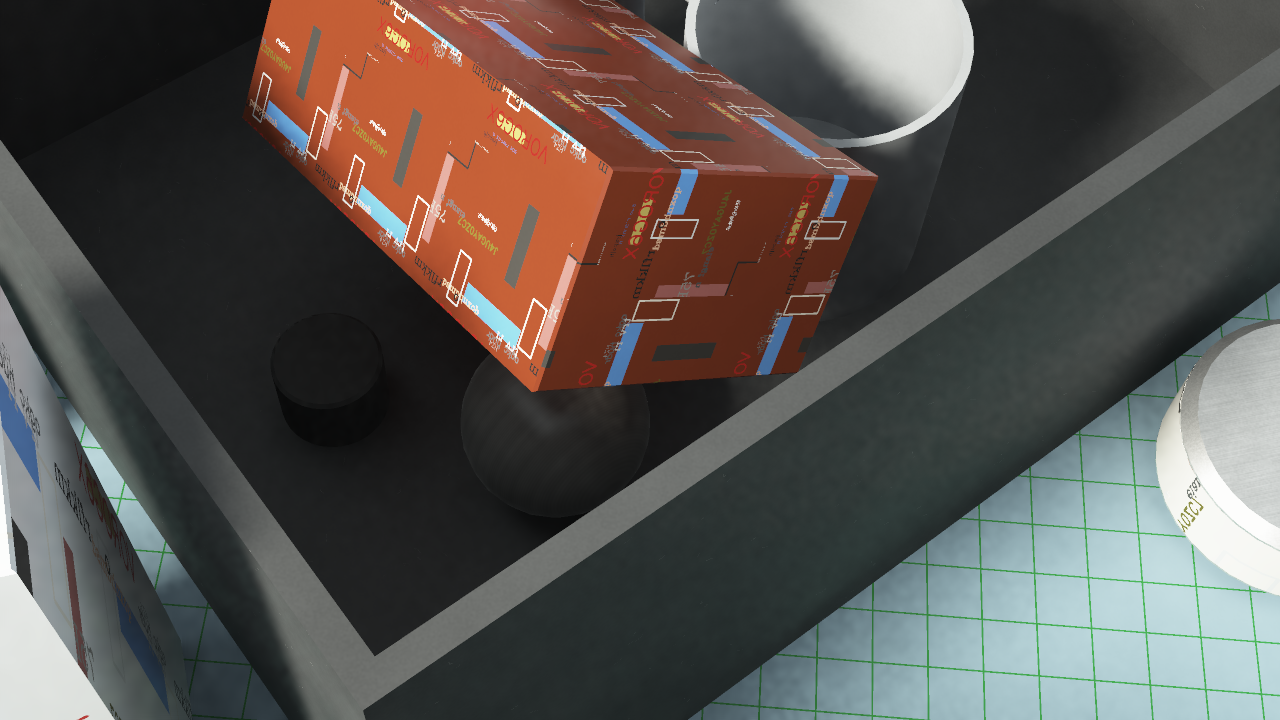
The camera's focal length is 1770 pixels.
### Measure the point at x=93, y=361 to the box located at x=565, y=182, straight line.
0.120 m

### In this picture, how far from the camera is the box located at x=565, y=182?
0.415 m

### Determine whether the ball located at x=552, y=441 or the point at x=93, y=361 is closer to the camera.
the point at x=93, y=361

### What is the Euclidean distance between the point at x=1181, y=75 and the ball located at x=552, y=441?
0.292 m

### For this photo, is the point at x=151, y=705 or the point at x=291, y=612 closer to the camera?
the point at x=291, y=612

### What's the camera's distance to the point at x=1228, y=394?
0.540 m

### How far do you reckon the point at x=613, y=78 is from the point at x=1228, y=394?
0.218 m

